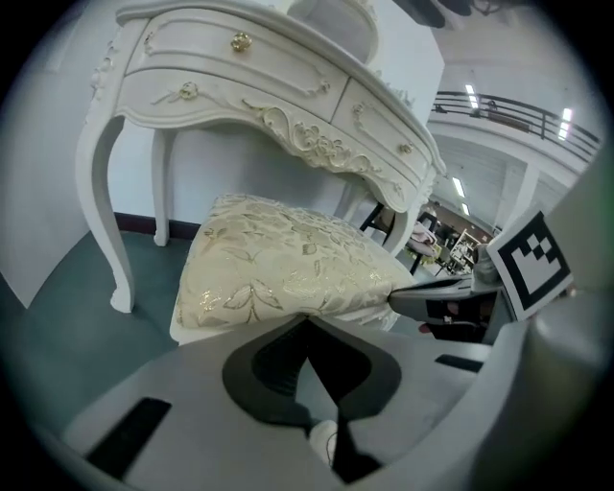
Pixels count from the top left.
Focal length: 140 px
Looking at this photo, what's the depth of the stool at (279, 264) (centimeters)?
12.3 centimeters
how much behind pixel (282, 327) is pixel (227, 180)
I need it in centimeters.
48.2 centimeters
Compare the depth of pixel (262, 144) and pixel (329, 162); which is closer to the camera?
pixel (329, 162)
